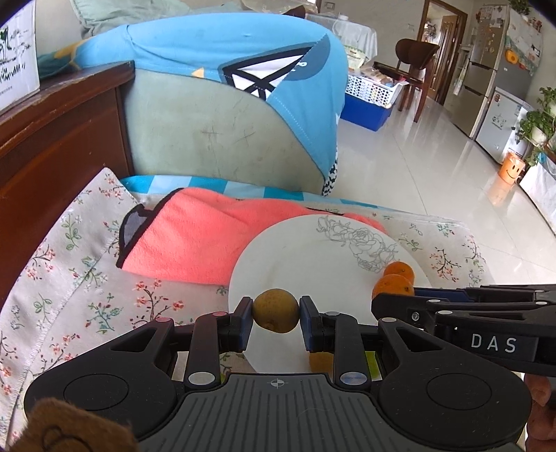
Q1. how about the spot at (301, 440), is it farther than 9.5 centimetres from the camera
A) Yes
B) No
A1. B

Q2. Which of these two is further from the camera: the spot at (454, 109), the spot at (364, 173)?
A) the spot at (364, 173)
B) the spot at (454, 109)
A2. B

Q3. what is the distance from camera to the spot at (300, 188) minus the distance to the spot at (164, 208)
A) 13.2 centimetres
B) 28.6 centimetres
A3. A

Q4. What's the camera depth reading for the spot at (466, 219)?
A) 57.1 centimetres
B) 32.1 centimetres
C) 101.6 centimetres
D) 18.0 centimetres
A4. C

Q5. Say whether the spot at (234, 38) is located less than 10 centimetres from the camera that shot this.
A) Yes
B) No
A5. B

